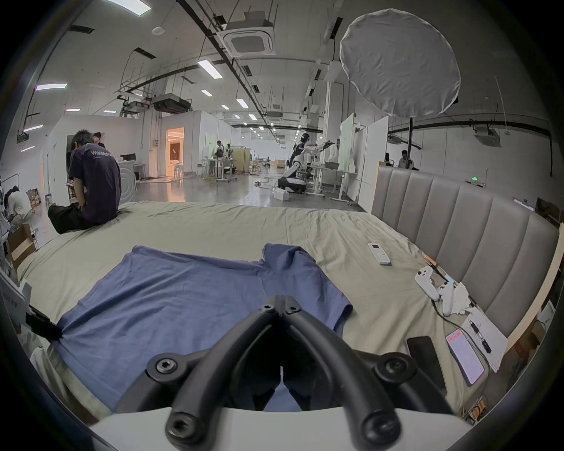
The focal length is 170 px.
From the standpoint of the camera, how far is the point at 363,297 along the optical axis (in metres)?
0.360

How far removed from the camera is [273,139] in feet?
21.664

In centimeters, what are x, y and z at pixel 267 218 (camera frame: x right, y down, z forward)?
(-7.7, -4.0, 85.0)

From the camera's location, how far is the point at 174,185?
4566mm

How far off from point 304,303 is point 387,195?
2.817 feet

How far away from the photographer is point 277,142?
647.6 cm

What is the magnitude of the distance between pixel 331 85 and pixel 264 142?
3630 mm

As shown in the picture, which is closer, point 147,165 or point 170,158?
point 147,165

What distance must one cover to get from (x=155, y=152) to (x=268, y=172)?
525.4cm

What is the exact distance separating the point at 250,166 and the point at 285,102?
11.346ft

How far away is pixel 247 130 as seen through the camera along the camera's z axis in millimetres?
6480

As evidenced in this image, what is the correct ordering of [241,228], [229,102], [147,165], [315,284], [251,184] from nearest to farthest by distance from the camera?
1. [315,284]
2. [241,228]
3. [251,184]
4. [147,165]
5. [229,102]

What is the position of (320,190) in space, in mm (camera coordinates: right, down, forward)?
(1065, -998, 4519)

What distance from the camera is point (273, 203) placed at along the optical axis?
3.072 m

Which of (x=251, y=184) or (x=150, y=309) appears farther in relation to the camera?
(x=251, y=184)

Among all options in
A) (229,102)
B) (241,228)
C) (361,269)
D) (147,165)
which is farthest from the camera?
(229,102)

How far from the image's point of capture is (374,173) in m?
2.594

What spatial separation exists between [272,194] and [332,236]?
323.8 cm

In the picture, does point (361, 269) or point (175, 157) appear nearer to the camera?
point (361, 269)

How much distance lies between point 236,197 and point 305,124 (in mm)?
5217

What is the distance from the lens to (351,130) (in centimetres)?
330.9

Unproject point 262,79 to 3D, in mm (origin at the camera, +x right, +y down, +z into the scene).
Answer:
(-812, -6107, 5186)

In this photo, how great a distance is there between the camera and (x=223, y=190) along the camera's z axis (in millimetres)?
3949
